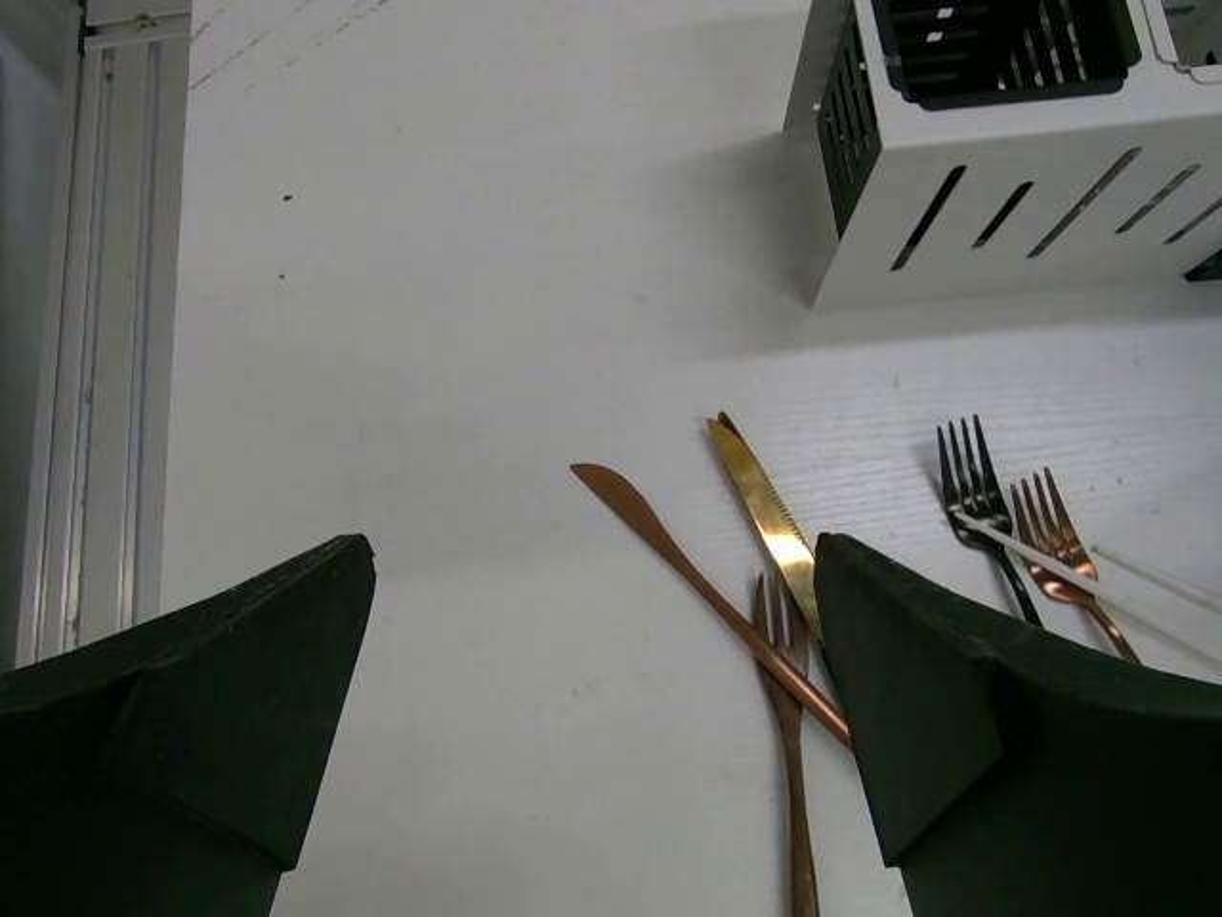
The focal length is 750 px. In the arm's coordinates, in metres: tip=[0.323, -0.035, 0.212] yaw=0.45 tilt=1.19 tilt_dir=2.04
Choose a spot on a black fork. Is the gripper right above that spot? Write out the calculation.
Black fork: at (969, 486)
Where the gripper would land: (632, 633)
Gap right in the picture ≈ 0.157 m
Gap up in the picture ≈ 0.063 m
Picture right, in the arm's axes = (cos(yaw), sin(yaw)) = (cos(0.45), sin(0.45)) = (0.900, 0.435)
Picture up, in the arm's axes = (-sin(yaw), cos(yaw)) = (-0.435, 0.900)
Move = gap right × picture right + gap up × picture up = 0.157 × (0.900, 0.435) + 0.063 × (-0.435, 0.900) = (0.114, 0.125) m
New position = tip + move = (0.323, -0.035) + (0.114, 0.125) = (0.437, 0.090) m
Distance to move = √(0.114² + 0.125²) = 0.169 m
Lined up (within 0.02 m)? 0.169 ≥ 0.02, so no
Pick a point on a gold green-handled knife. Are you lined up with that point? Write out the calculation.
Gold green-handled knife: at (787, 545)
Where the gripper would land: (632, 633)
Gap right in the picture ≈ 0.071 m
Gap up in the picture ≈ 0.038 m
Picture right, in the arm's axes = (cos(yaw), sin(yaw)) = (cos(0.45), sin(0.45)) = (0.900, 0.435)
Picture up, in the arm's axes = (-sin(yaw), cos(yaw)) = (-0.435, 0.900)
Move = gap right × picture right + gap up × picture up = 0.071 × (0.900, 0.435) + 0.038 × (-0.435, 0.900) = (0.047, 0.065) m
New position = tip + move = (0.323, -0.035) + (0.047, 0.065) = (0.370, 0.030) m
Distance to move = √(0.047² + 0.065²) = 0.080 m
Lined up (within 0.02 m)? 0.080 ≥ 0.02, so no
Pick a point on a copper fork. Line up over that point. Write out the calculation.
Copper fork: at (1045, 526)
Where the gripper would land: (632, 633)
Gap right in the picture ≈ 0.190 m
Gap up in the picture ≈ 0.044 m
Picture right, in the arm's axes = (cos(yaw), sin(yaw)) = (cos(0.45), sin(0.45)) = (0.900, 0.435)
Picture up, in the arm's axes = (-sin(yaw), cos(yaw)) = (-0.435, 0.900)
Move = gap right × picture right + gap up × picture up = 0.190 × (0.900, 0.435) + 0.044 × (-0.435, 0.900) = (0.152, 0.122) m
New position = tip + move = (0.323, -0.035) + (0.152, 0.122) = (0.475, 0.087) m
Distance to move = √(0.152² + 0.122²) = 0.195 m
Lined up before the move (within 0.02 m)? 0.195 ≥ 0.02, so no
